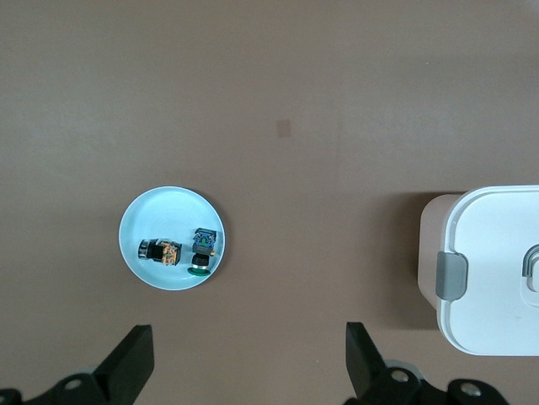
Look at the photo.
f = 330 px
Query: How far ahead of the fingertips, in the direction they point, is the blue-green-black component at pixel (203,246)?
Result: 39.3 cm
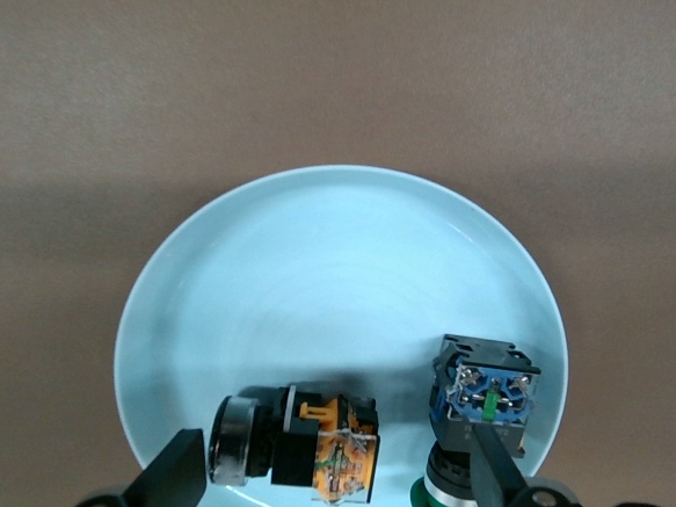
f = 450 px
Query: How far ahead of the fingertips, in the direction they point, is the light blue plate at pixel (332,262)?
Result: 3.2 cm
